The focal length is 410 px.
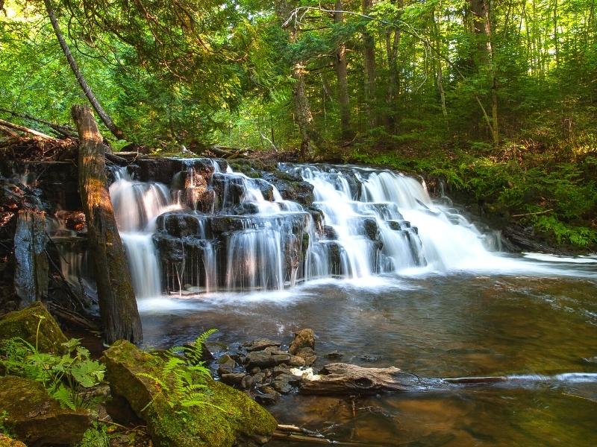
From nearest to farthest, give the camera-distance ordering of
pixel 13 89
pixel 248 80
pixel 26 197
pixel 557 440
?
1. pixel 557 440
2. pixel 26 197
3. pixel 248 80
4. pixel 13 89

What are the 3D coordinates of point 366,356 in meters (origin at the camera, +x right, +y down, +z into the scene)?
(0.80, 1.57, 4.80)

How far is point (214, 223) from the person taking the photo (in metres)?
8.52

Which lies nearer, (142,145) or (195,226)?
(195,226)

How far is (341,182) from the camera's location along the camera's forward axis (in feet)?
41.5

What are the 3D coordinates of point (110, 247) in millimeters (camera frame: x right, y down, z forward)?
(-2362, 304, 5113)

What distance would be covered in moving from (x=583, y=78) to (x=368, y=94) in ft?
24.7

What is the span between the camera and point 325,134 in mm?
18625

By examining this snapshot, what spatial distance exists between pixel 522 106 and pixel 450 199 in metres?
4.00

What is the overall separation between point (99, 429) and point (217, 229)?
6154 millimetres

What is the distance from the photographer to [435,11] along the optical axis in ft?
57.7

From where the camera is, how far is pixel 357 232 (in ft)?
34.6

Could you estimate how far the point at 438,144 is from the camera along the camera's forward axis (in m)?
16.5

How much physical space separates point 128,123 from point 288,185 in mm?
6074

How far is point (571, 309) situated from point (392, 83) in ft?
40.5

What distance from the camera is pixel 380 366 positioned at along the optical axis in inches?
178

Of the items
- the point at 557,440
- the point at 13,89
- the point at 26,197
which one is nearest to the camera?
the point at 557,440

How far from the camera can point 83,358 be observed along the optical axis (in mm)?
3957

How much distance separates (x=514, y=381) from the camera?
13.4 feet

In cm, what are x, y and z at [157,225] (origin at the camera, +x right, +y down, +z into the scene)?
(-293, 4, 845)

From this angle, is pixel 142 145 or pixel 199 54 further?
pixel 142 145

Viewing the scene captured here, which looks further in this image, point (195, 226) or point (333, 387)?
point (195, 226)

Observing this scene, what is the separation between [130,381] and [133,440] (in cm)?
36
